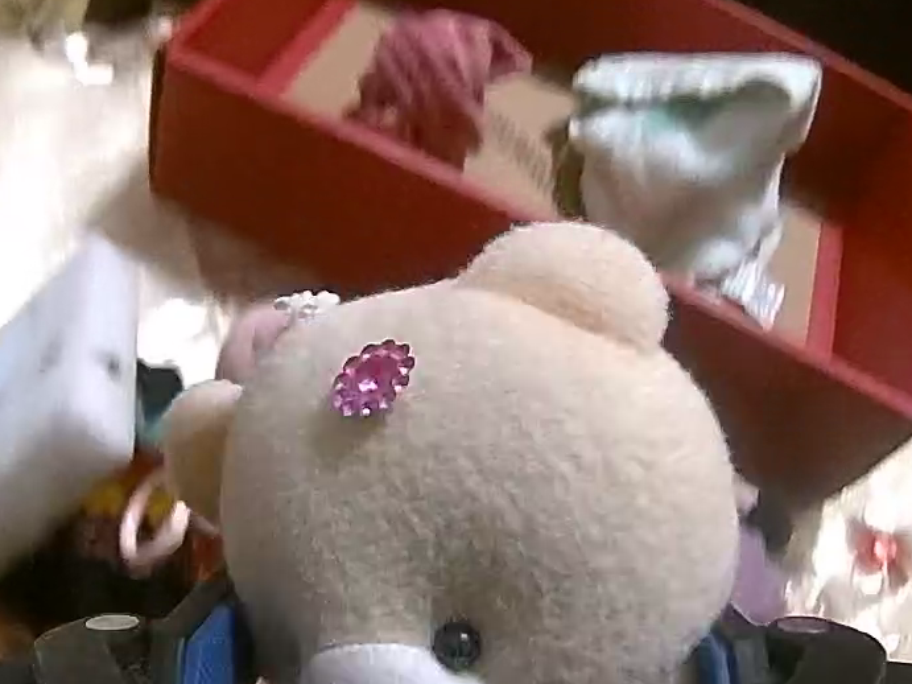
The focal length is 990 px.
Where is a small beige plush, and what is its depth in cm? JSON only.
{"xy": [485, 565], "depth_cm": 10.1}
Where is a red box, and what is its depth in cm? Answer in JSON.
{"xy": [368, 214], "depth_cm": 32.1}
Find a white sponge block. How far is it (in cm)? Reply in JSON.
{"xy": [45, 421], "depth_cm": 19.9}
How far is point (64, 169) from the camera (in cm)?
34.2
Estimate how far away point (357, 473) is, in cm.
10.4
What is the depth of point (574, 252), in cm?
11.0
